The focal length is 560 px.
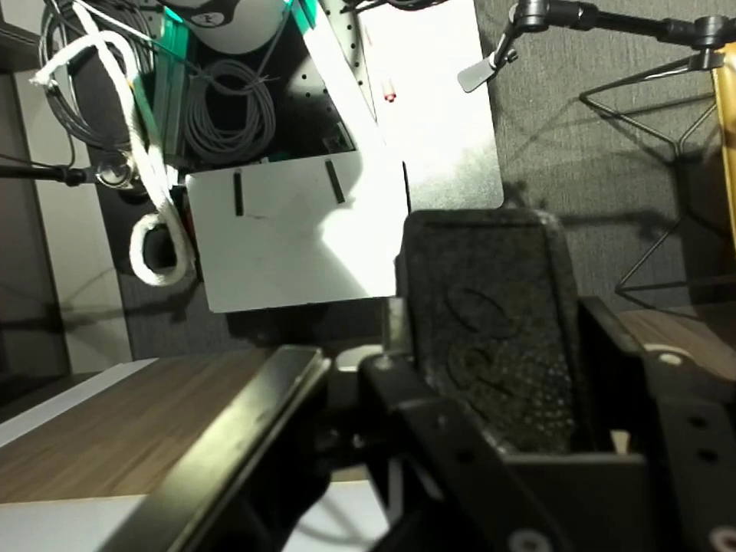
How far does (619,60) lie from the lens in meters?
1.501

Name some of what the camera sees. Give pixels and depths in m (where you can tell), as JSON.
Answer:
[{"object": "white rope", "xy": [179, 238]}, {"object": "dark block", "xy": [487, 290], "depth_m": 0.159}, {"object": "slotted white plate", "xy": [284, 253], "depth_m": 0.784}, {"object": "grey cable", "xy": [234, 141]}]

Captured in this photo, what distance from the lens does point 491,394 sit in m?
0.142

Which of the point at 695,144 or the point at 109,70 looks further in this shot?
the point at 695,144

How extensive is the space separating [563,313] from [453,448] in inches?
3.11

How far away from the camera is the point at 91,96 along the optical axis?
32.99 inches

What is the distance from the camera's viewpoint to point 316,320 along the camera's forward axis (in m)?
1.699

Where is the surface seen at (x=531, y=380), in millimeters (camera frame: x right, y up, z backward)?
(43, -27, -144)

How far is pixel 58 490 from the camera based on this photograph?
0.943 meters

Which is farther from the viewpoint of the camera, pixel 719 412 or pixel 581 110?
pixel 581 110

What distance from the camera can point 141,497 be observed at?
87.0 cm

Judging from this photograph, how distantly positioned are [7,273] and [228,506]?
195.3cm

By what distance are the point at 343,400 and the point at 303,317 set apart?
1597 millimetres

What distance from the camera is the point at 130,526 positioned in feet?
0.265

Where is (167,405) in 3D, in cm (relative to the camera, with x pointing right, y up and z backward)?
(-45.5, -29.7, -131.1)

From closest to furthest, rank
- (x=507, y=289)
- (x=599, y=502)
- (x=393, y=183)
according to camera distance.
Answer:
(x=599, y=502), (x=507, y=289), (x=393, y=183)

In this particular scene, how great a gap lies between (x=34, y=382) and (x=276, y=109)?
1.422 metres

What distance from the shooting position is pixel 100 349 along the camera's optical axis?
1766 millimetres
